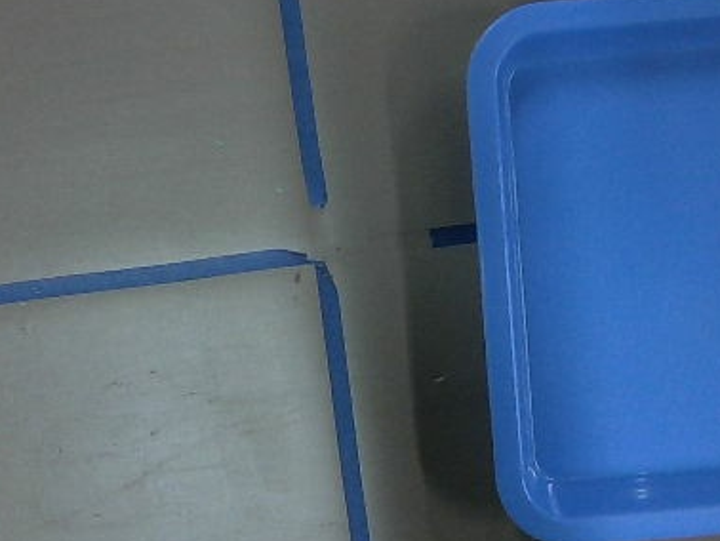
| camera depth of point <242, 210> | 454 mm |
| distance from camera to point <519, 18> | 411 mm |
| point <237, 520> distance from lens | 473 mm |
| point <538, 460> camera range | 467 mm |
